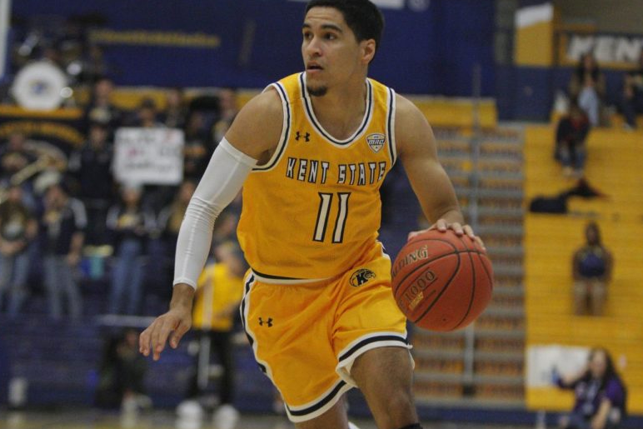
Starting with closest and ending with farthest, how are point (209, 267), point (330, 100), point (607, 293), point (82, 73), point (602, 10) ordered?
point (330, 100)
point (209, 267)
point (607, 293)
point (82, 73)
point (602, 10)

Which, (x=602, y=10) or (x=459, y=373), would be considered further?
(x=602, y=10)

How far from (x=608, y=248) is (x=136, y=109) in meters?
7.62

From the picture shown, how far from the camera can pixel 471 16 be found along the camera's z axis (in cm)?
2160

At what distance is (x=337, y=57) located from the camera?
472 cm

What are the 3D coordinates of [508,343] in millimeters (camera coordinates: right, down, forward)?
(2605, 1799, 15806)

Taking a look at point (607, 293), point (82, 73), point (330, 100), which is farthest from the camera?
point (82, 73)

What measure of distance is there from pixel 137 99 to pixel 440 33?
585cm

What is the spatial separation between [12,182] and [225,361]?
5689 mm

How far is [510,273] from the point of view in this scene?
16880 millimetres

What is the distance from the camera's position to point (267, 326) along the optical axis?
196 inches

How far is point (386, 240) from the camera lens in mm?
16056

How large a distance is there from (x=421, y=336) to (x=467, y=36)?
7774 mm

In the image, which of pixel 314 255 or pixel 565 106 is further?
pixel 565 106

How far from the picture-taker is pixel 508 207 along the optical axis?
59.2 ft

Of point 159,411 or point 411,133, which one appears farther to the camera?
point 159,411

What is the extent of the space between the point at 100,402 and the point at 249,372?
6.09 feet

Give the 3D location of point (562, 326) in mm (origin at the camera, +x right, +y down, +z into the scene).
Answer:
(3331, 1553, 15661)

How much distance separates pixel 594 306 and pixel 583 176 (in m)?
3.18

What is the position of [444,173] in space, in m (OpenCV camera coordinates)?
(0.53, -0.18, 4.90)

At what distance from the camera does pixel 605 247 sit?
16.5 m

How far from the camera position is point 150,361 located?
14.2m

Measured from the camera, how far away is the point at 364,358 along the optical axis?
181 inches
